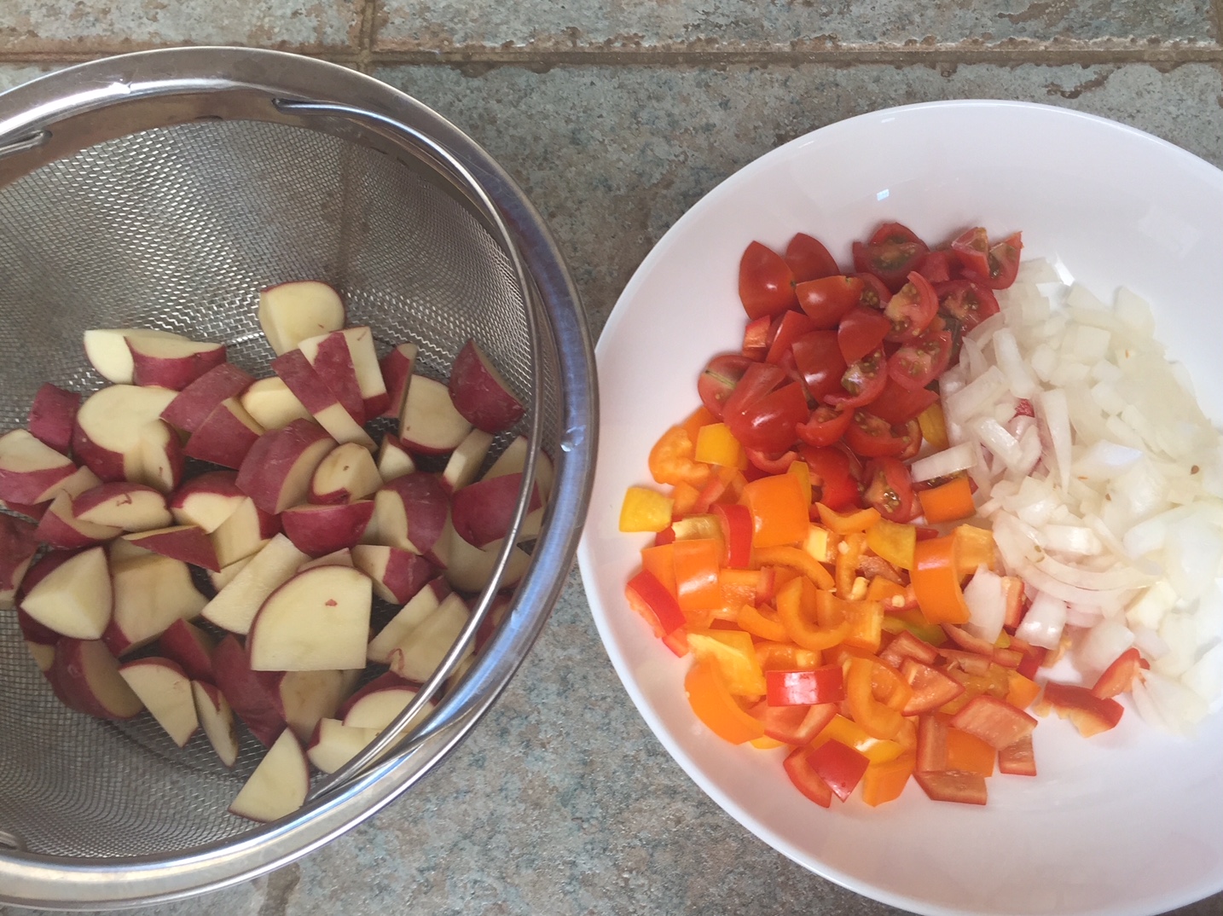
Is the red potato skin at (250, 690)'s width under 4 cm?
yep
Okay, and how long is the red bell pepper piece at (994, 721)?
Somewhere around 2.2 cm.
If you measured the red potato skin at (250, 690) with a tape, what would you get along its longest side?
Roughly 3.2 cm at its longest.
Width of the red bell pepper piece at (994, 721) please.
It's about 1.4 cm across.
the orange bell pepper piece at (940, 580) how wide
I'd say 1.8 cm.
